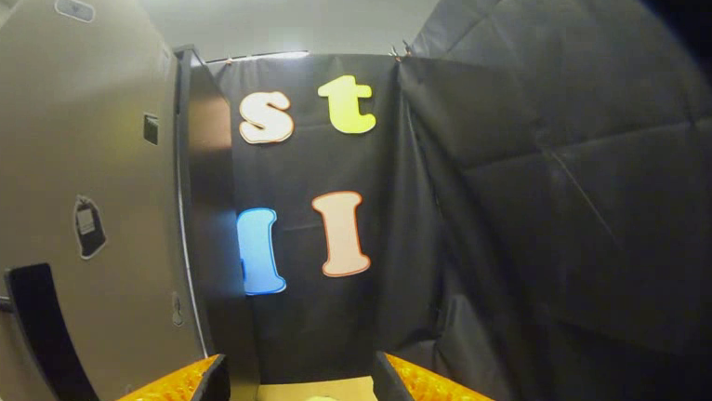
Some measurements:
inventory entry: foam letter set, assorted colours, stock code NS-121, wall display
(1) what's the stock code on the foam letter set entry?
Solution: NS-121
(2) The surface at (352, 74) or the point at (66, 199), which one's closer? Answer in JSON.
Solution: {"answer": "point at (66, 199)"}
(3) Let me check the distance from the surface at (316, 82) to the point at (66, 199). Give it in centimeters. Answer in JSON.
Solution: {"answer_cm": 107.4}
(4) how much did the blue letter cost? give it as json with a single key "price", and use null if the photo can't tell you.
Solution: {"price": null}
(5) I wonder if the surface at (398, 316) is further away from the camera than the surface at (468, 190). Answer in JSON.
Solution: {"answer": true}
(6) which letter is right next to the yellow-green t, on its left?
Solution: the letter s
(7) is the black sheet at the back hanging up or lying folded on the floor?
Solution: it's hanging up, with some creases in it.
